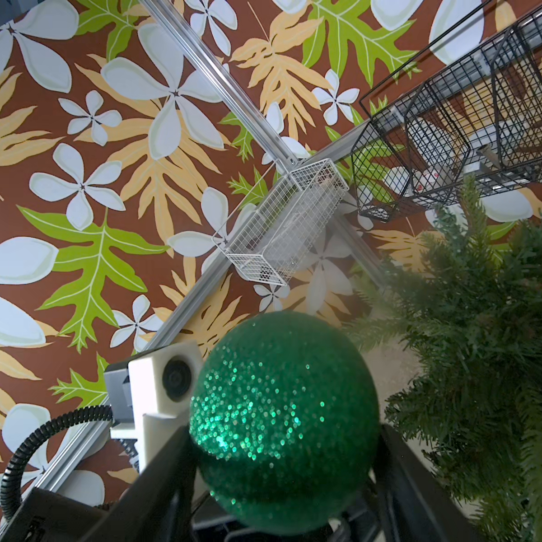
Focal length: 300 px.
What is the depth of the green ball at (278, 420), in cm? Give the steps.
Physical size ≈ 5.2 cm
Edge pixels: (193, 395), (375, 450)
Size in pixels = sqrt((375 - 193)^2 + (450 - 395)^2) = 190 px
Depth = focal length * physical size / size in pixels = 300 * 5.2 / 190 = 8.2 cm
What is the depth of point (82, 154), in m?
0.566
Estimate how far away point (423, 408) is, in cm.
22.4
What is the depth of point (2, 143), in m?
0.507
